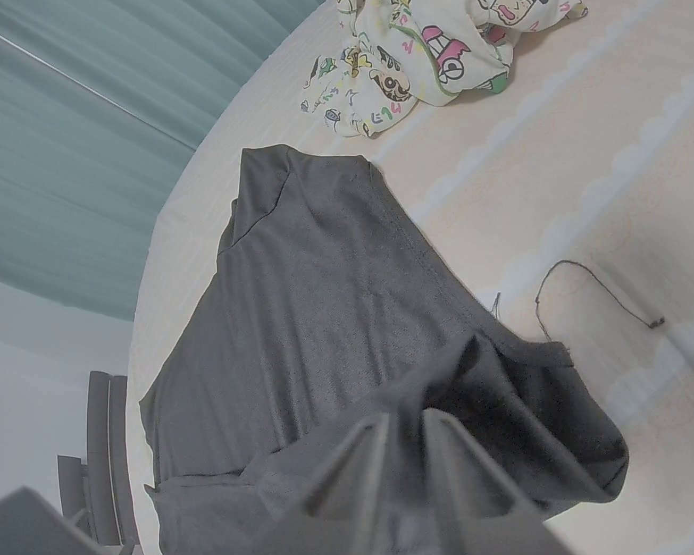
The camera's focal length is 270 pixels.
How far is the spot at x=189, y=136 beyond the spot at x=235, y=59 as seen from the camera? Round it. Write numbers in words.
Eight inches
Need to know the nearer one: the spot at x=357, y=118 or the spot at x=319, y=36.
The spot at x=357, y=118
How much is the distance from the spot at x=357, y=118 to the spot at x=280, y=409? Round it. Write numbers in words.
Ten inches
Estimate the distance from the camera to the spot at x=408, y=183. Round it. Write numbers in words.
Seven inches
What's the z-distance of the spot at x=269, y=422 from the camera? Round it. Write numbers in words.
Eight inches
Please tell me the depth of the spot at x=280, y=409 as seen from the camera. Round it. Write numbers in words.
Eight inches
